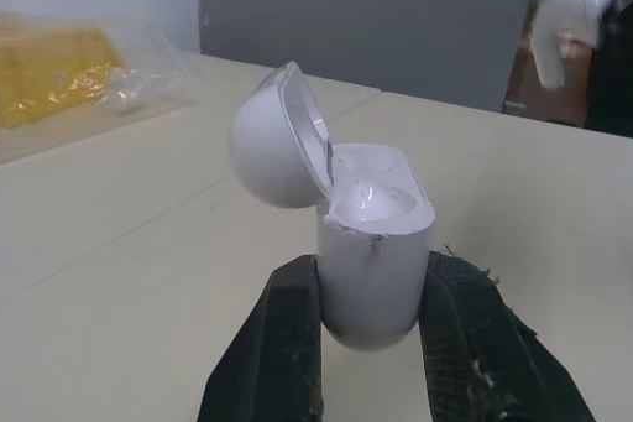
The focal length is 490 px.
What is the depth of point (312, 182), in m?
0.081
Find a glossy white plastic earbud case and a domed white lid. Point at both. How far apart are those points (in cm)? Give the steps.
Glossy white plastic earbud case: pixel (376, 217), depth ≈ 8.0 cm
Domed white lid: pixel (281, 149), depth ≈ 7.8 cm
Difference in the image plane ≈ 1.9 cm
Depth difference = 8.0 - 7.8 = 0.2 cm
Straight-line distance = √(difference in the image plane² + depth difference²) = √(1.9² + 0.2²) = 1.9 cm
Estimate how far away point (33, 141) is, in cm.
40.3
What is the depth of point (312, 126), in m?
0.086
